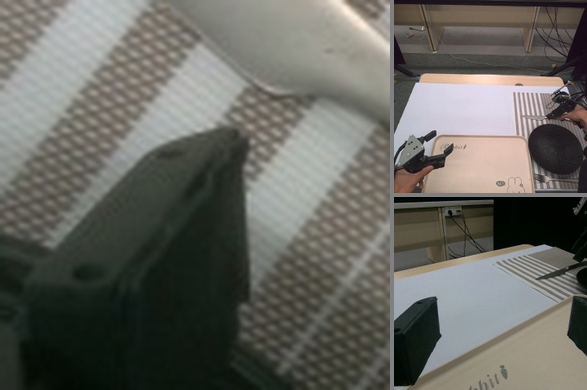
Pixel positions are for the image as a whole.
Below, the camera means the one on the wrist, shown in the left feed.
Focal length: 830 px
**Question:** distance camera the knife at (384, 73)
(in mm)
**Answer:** ~141 mm

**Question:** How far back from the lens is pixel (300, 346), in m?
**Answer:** ~0.149 m

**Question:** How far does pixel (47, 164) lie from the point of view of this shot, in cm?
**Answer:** ~15.9 cm

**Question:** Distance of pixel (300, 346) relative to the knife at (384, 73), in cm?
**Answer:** ~5.0 cm

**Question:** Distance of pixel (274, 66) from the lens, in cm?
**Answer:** ~14.7 cm

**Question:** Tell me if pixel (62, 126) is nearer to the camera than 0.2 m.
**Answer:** yes

